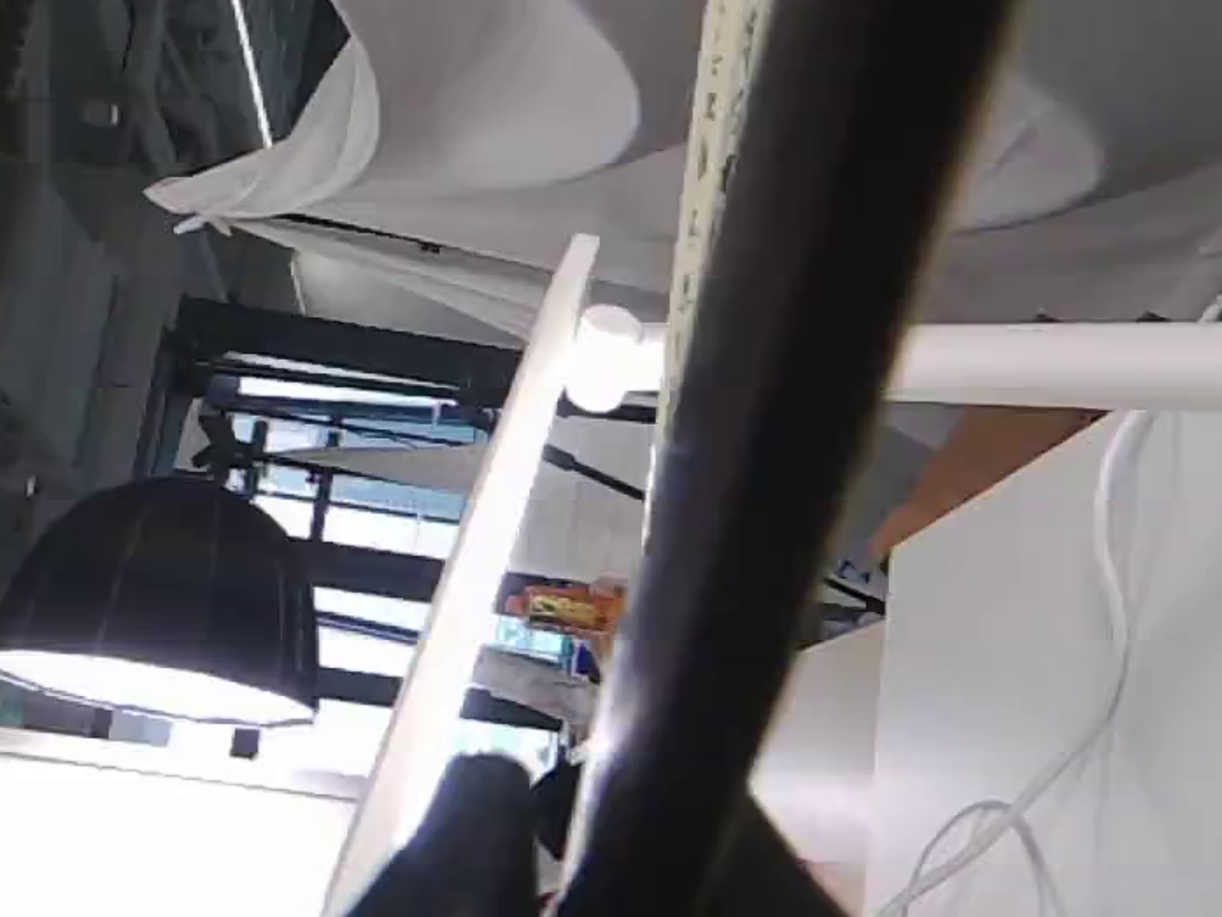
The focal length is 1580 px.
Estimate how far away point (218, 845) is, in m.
4.006
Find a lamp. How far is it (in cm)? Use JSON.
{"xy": [155, 616], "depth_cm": 350.6}
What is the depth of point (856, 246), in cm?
6.4
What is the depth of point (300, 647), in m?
3.596
